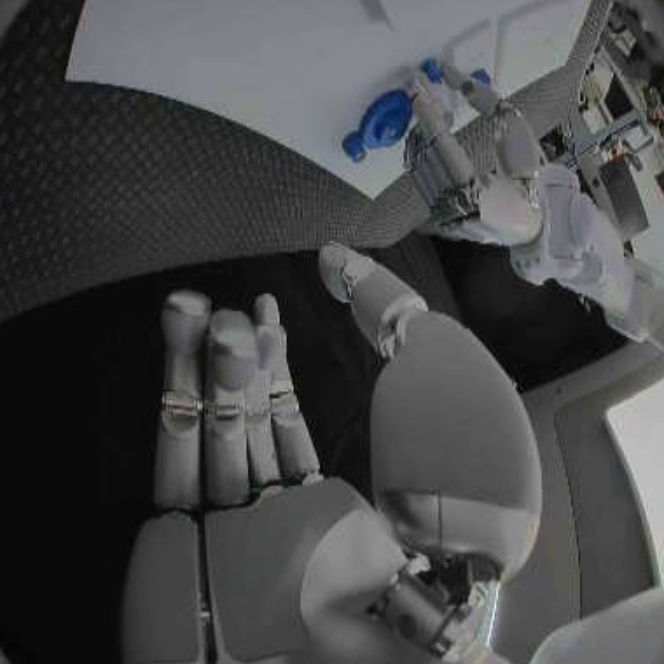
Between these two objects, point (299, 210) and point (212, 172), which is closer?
point (212, 172)

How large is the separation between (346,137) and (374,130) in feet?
0.096

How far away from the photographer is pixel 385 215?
490 mm

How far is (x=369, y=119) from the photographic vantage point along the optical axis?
187mm

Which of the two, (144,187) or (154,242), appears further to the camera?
(154,242)

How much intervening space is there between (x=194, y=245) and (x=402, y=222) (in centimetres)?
54.0

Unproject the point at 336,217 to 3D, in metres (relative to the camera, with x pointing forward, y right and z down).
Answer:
(0.381, 0.008, -0.156)

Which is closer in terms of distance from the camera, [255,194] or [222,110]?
[222,110]

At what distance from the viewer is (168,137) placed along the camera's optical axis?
11.5 centimetres

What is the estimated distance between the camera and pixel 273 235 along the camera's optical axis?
1.057 feet

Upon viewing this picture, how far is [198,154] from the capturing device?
0.144 meters

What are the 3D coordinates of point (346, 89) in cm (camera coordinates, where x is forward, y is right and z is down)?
(15.5, 1.3, -16.1)

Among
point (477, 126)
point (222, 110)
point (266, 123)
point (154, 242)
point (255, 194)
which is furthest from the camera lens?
point (477, 126)

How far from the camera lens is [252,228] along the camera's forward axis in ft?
0.907

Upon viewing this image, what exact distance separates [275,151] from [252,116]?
0.167 ft

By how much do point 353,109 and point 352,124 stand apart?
0.018 meters

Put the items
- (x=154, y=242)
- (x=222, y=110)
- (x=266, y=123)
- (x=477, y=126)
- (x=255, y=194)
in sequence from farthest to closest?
(x=477, y=126) → (x=255, y=194) → (x=154, y=242) → (x=266, y=123) → (x=222, y=110)

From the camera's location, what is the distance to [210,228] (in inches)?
8.88

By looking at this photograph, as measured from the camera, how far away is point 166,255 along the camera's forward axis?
21.3 cm

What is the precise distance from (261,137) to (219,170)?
4.3 cm

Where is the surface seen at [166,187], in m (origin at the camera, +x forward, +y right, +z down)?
(0.148, -0.133, -0.096)

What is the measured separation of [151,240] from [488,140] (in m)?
0.563

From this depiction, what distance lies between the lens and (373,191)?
0.356 m
